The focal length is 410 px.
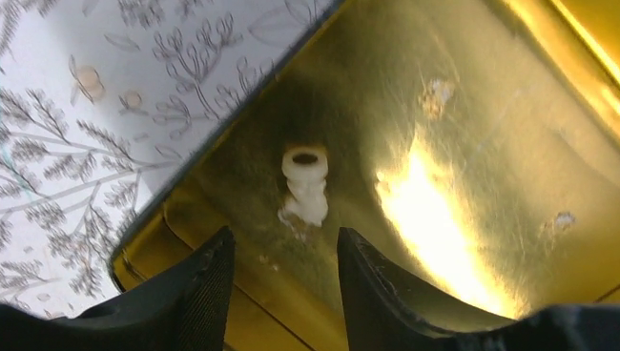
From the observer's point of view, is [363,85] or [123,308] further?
[363,85]

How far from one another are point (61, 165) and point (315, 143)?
11.3 cm

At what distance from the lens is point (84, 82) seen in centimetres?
16.7

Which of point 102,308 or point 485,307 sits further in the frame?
point 485,307

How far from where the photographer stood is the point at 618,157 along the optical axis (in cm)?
16.9

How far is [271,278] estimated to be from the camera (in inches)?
7.48

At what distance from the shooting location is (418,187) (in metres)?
0.174

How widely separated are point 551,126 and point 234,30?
130 millimetres

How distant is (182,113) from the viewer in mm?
170

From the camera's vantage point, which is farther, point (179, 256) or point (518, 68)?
point (179, 256)

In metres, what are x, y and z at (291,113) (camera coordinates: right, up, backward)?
(-0.008, 0.025, -0.167)

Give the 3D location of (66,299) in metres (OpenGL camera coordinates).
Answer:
(-0.123, -0.063, -0.199)

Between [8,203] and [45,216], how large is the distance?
0.060 ft

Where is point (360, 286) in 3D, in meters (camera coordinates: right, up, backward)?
(0.012, -0.027, -0.099)

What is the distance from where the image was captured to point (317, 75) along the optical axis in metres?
0.163

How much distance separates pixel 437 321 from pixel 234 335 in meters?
0.155

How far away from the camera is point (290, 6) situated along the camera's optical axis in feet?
0.514

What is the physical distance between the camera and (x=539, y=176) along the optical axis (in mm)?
172

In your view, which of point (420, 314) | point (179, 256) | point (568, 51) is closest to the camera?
point (420, 314)

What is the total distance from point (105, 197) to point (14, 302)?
83 millimetres

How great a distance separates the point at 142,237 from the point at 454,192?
13.7 centimetres

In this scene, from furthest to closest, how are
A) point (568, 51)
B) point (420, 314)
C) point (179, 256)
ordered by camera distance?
point (179, 256)
point (568, 51)
point (420, 314)

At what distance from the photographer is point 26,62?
16.5 centimetres
